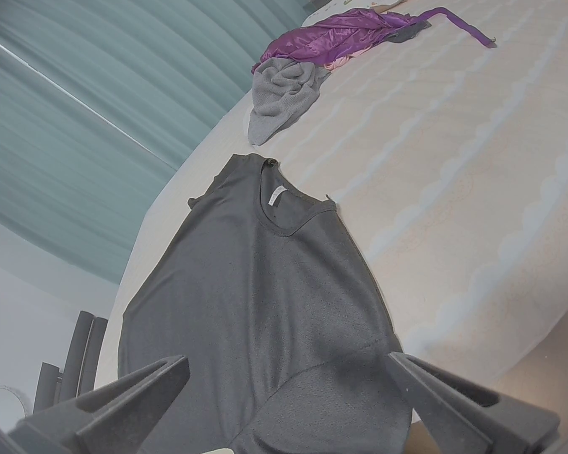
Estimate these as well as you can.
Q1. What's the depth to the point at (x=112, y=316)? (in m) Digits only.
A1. 0.74

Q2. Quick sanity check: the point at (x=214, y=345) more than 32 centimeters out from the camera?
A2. No

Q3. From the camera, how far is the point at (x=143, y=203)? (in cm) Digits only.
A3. 172

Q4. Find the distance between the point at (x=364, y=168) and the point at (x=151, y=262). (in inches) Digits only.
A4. 26

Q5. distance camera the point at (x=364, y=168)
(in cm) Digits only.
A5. 23

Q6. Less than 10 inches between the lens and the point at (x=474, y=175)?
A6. Yes

